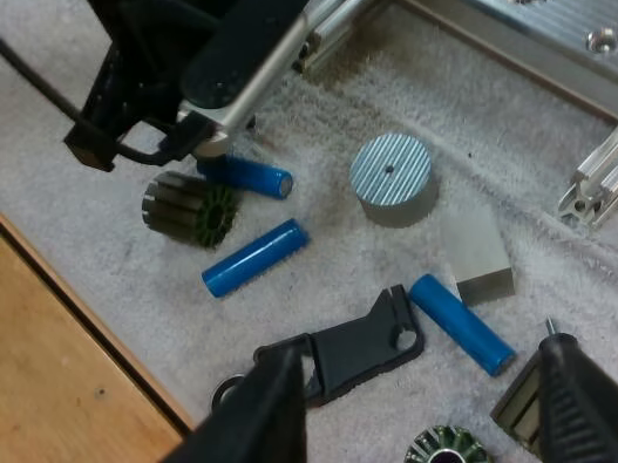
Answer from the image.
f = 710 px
The small metal block at column 392, row 178 has a width of 5 centimetres.
Judging by eye, the blue cylinder at column 462, row 325 is 38 centimetres from the camera.
In camera coordinates, the dark bracket at column 350, row 352 has a depth of 39 centimetres.
Taking its longest dimension, the blue cylinder at column 462, row 325 measures about 7 centimetres.
The small metal block at column 392, row 178 lies at roughly 42 centimetres from the camera.
